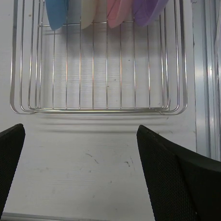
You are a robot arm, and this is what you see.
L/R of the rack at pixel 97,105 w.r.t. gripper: Right.
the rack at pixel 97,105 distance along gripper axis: 19.8 centimeters.
